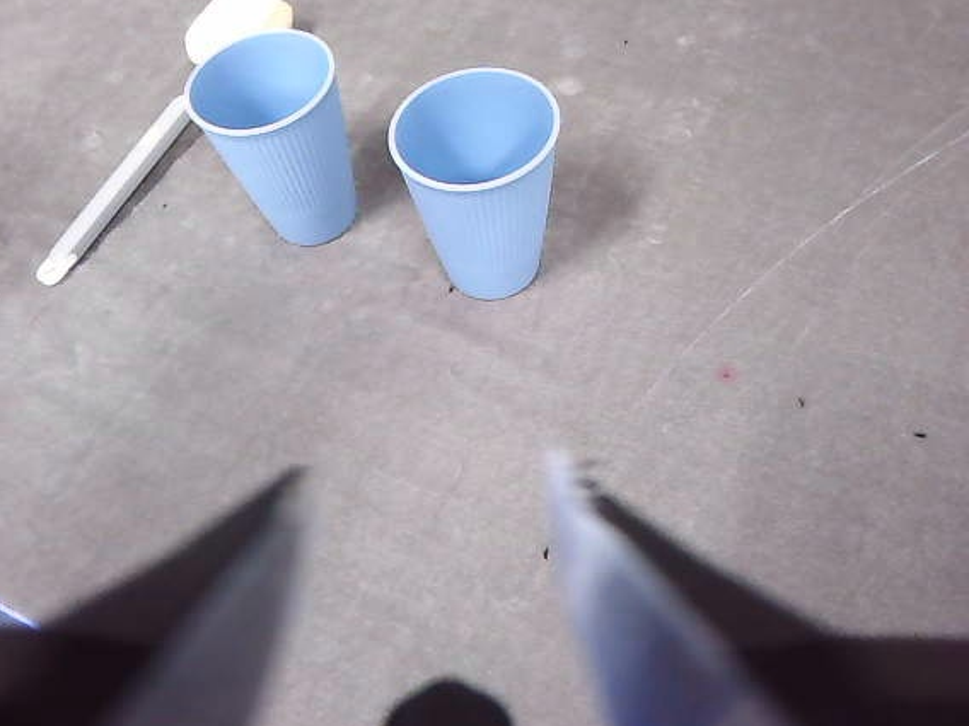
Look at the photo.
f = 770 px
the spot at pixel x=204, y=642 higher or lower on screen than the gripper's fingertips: Lower
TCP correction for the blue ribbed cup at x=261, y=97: Left by 102 mm, then up by 40 mm
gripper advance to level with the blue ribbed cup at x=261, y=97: 358 mm
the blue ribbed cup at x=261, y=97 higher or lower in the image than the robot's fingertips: Higher
